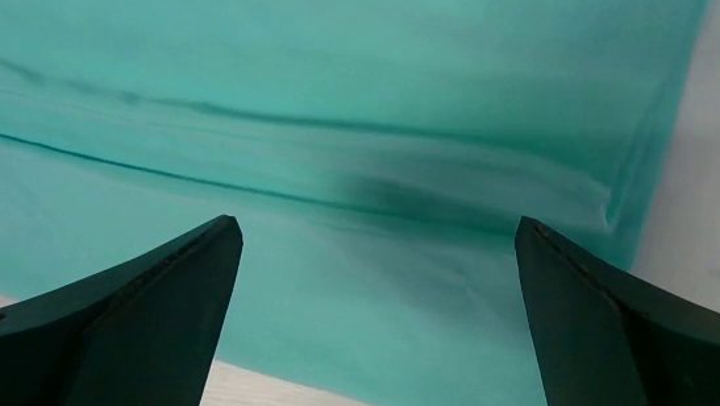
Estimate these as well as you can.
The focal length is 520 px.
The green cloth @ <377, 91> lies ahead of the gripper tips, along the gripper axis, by 6.5 centimeters.
